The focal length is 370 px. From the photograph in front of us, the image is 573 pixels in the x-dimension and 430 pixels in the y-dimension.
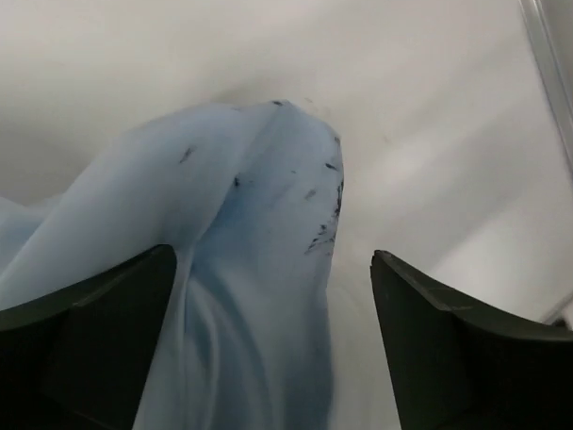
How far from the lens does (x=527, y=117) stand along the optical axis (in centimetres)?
45.5

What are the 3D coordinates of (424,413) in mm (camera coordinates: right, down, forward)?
(35, 50, 92)

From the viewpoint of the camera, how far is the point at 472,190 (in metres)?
0.441

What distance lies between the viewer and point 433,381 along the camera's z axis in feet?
0.288

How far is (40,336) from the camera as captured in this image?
0.229 ft

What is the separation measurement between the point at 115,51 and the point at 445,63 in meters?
0.335

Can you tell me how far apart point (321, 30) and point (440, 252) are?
279 millimetres

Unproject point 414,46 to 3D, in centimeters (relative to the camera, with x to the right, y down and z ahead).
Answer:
(13.6, -17.9, 39.2)

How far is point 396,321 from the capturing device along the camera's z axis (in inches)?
4.57

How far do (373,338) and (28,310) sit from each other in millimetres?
391

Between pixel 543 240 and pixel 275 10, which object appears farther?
pixel 543 240

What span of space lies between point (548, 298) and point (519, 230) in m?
0.117

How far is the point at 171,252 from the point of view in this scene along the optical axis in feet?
0.483

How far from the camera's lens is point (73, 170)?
30.3cm

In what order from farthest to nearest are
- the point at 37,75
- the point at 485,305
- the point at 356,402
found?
the point at 356,402, the point at 37,75, the point at 485,305

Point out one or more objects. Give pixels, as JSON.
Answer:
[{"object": "speckled pillowcase", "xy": [248, 269]}]

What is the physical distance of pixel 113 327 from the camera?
98mm

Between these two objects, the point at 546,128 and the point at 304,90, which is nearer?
the point at 304,90
